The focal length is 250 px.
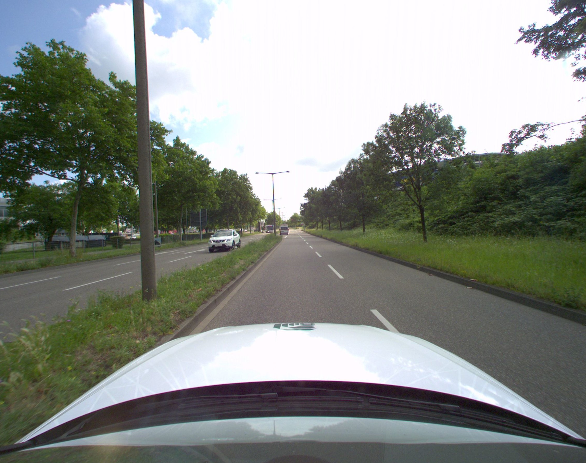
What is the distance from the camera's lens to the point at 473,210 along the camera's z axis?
1914cm

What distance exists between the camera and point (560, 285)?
5.19 meters

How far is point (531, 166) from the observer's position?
16401 millimetres

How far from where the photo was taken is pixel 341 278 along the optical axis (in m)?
7.68

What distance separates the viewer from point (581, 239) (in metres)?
9.71

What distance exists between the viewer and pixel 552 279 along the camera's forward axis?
17.9ft

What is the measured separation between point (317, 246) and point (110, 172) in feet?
51.3

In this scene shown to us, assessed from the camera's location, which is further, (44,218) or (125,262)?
(44,218)

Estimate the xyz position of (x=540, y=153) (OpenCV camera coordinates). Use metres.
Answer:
(19.06, -5.94, 19.54)

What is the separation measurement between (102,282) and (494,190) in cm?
2425

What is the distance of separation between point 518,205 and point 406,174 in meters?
6.60

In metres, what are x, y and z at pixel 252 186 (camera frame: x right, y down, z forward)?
(-9.32, -10.12, 56.98)

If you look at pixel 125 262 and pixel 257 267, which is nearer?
pixel 257 267

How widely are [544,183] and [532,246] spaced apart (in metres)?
10.5

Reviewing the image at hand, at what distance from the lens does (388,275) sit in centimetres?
810

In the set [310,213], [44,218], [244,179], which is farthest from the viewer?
[310,213]

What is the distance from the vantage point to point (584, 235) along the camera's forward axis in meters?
9.87

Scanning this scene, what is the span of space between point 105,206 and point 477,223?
90.3ft

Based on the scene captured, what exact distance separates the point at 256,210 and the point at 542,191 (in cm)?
6183

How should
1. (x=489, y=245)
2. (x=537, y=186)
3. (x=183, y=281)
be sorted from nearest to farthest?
(x=183, y=281) < (x=489, y=245) < (x=537, y=186)

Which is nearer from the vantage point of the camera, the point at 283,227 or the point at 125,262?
the point at 125,262

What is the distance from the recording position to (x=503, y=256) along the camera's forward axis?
8932mm

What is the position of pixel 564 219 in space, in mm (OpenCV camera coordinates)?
(11344, -498, 10663)
